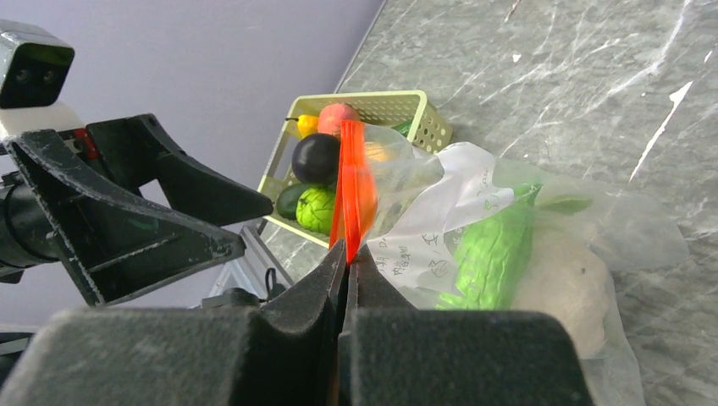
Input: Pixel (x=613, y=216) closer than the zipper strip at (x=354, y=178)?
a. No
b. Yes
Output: a
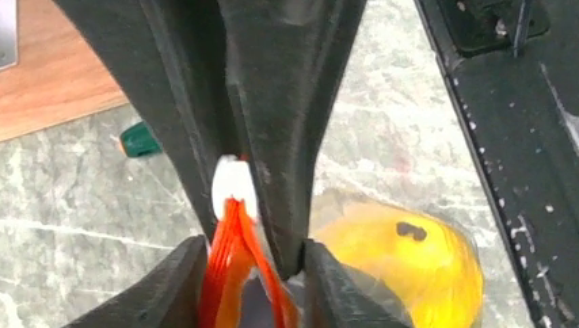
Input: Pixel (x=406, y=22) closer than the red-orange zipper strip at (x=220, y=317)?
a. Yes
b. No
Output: b
